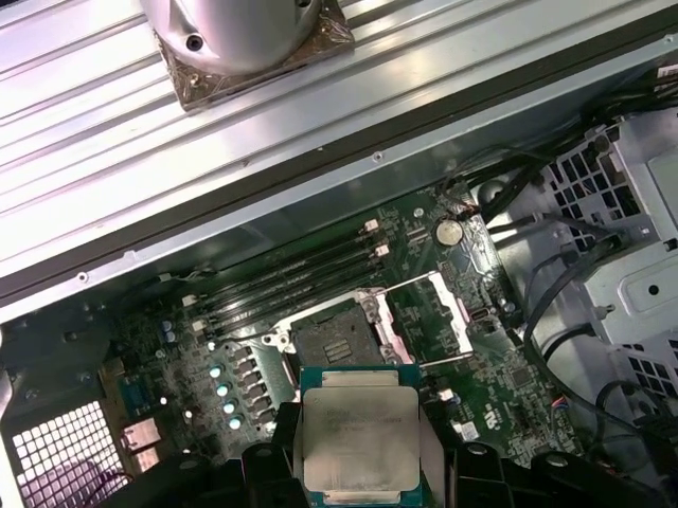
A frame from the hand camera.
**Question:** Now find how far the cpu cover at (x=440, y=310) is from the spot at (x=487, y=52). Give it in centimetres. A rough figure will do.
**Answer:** 23 cm

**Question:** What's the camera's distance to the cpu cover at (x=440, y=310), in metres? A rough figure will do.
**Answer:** 0.32 m

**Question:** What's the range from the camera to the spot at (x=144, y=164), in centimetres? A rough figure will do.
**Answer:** 36 cm

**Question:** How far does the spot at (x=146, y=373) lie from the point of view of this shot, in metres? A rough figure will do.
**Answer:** 0.32 m

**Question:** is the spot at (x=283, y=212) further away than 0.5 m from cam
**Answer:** no

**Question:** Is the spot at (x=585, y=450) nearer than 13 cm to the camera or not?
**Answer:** no

